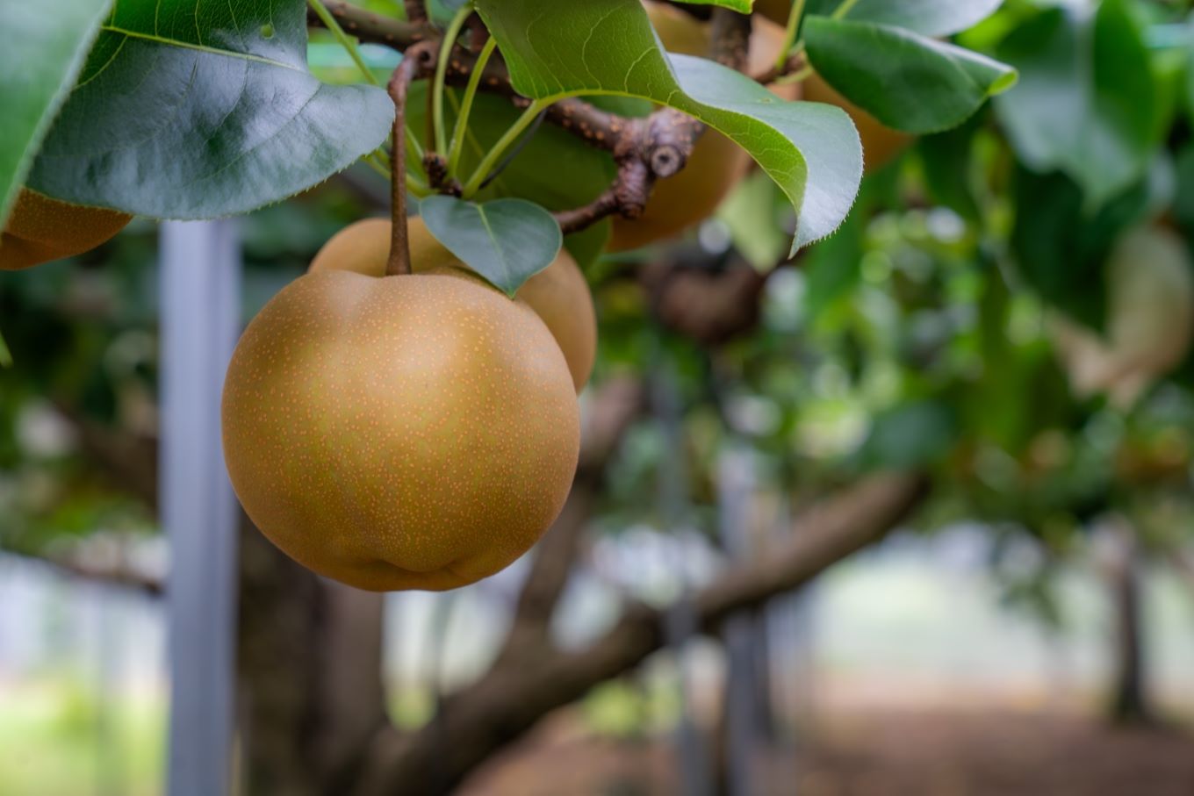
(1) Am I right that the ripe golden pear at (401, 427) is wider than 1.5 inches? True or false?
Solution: true
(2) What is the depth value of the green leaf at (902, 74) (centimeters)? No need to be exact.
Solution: 54 centimeters
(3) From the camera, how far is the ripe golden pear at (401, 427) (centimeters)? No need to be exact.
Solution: 41 centimeters
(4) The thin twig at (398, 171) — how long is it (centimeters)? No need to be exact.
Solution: 6 centimeters
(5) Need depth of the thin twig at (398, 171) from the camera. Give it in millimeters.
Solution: 427 millimeters
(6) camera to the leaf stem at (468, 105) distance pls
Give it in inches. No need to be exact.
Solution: 18 inches
